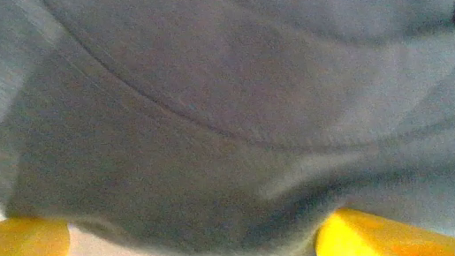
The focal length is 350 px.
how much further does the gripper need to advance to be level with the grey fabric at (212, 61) 23 mm
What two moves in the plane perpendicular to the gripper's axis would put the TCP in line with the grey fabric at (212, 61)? right 6 mm, up 38 mm
